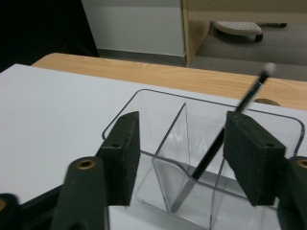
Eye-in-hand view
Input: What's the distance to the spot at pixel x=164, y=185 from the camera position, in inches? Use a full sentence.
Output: The distance from the camera to the spot at pixel x=164, y=185 is 6.3in.
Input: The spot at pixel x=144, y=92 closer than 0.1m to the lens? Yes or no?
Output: No
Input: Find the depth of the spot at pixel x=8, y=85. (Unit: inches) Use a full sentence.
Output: The estimated depth of the spot at pixel x=8, y=85 from the camera is 17.5in.
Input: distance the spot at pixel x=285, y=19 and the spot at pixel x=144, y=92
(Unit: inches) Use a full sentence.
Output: The straight-line distance between the spot at pixel x=285, y=19 and the spot at pixel x=144, y=92 is 50.9in.
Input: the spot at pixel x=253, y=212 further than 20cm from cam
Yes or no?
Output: No
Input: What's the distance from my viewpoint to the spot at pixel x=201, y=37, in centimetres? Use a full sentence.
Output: The camera sees the spot at pixel x=201, y=37 at a depth of 168.2cm.
